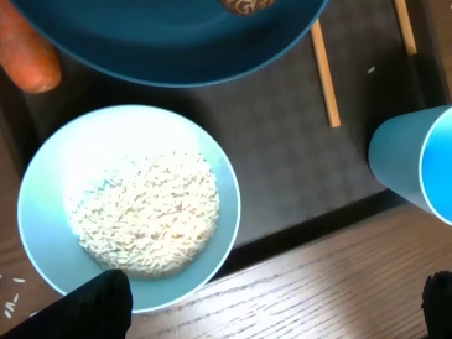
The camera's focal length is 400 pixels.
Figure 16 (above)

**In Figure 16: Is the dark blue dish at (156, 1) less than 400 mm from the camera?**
yes

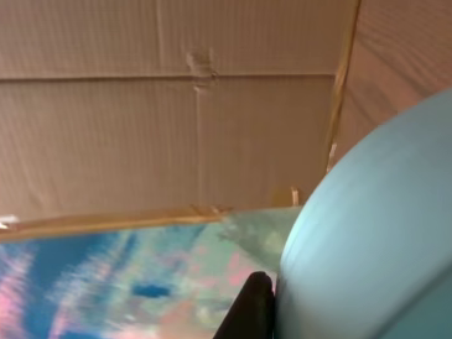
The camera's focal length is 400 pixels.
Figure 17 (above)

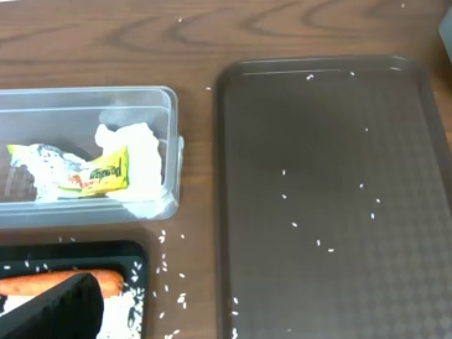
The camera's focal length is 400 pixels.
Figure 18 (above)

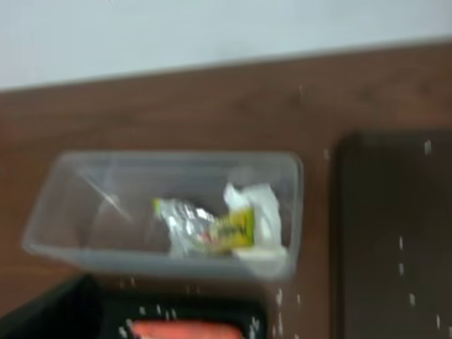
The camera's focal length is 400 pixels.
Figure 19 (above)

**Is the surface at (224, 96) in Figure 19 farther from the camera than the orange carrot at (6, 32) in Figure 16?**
yes

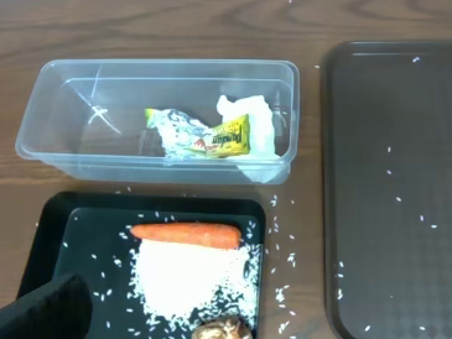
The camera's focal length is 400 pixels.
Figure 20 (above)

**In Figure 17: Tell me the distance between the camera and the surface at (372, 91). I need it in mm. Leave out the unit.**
406

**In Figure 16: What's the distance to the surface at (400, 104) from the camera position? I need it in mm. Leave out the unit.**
297

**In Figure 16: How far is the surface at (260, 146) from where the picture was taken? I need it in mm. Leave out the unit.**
287

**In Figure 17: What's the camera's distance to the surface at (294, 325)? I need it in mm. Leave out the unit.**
71

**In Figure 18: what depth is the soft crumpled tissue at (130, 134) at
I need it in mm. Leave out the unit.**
501

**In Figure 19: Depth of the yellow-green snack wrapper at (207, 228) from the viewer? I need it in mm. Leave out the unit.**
521

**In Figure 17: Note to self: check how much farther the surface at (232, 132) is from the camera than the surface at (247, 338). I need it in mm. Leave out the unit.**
449

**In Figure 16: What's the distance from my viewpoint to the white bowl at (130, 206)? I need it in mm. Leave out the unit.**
266

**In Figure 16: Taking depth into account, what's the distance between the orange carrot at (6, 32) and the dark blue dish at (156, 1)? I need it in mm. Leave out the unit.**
87

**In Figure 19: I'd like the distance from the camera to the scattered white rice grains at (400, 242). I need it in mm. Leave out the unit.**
479

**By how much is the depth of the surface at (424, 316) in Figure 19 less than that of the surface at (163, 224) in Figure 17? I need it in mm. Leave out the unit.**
148

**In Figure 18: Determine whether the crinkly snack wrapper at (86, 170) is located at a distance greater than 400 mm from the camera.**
yes

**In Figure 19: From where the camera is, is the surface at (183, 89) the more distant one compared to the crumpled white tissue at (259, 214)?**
yes

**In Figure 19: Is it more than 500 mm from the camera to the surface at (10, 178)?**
yes

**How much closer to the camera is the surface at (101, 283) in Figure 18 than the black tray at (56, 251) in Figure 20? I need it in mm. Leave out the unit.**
87

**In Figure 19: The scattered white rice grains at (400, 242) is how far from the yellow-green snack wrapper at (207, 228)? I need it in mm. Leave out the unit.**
242

